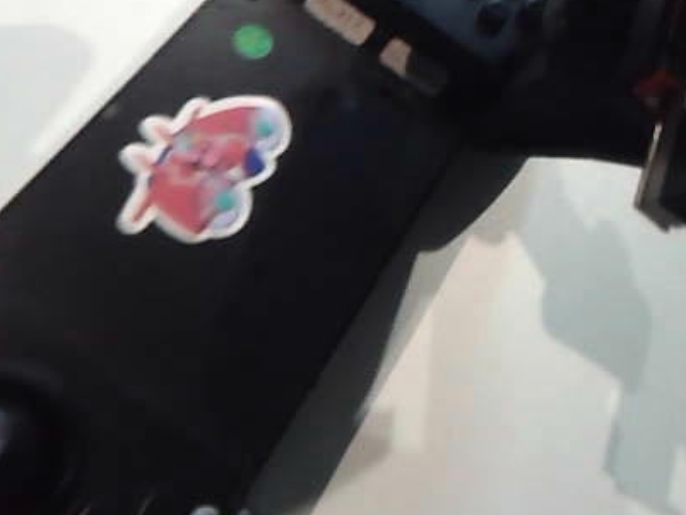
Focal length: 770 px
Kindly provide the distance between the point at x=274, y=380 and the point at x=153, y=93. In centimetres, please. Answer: It comes to 7.8 centimetres.
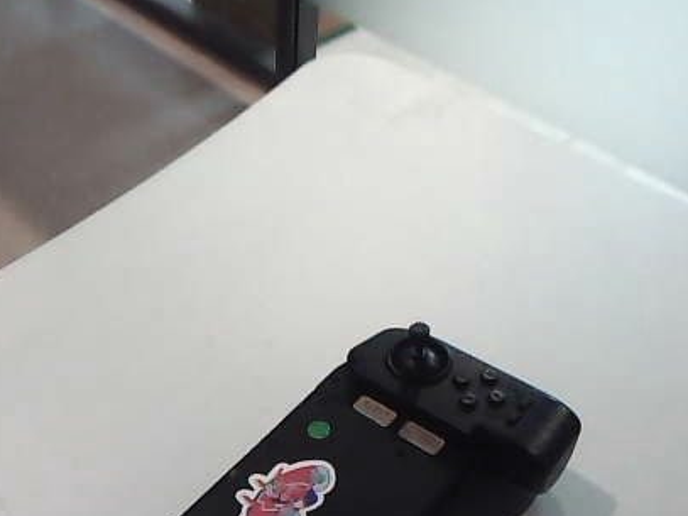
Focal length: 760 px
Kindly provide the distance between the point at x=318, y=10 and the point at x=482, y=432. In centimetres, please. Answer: It comes to 171.8 centimetres.
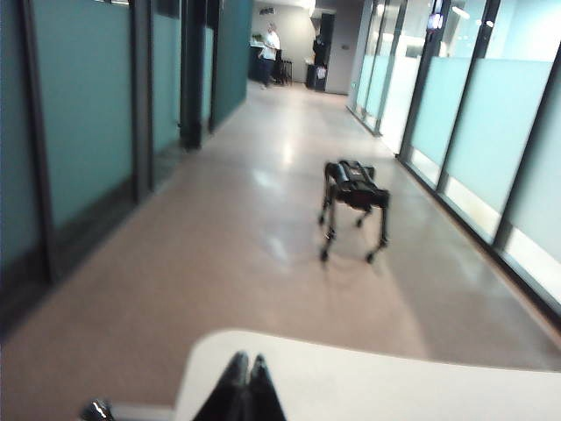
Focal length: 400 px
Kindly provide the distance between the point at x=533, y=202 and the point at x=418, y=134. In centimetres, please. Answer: It comes to 237.6 centimetres.
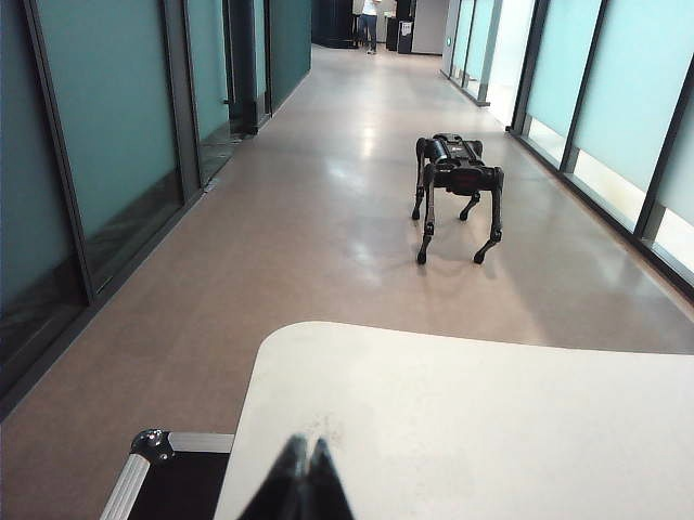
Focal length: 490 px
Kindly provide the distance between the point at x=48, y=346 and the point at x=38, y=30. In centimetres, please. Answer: It comes to 96.4 centimetres.
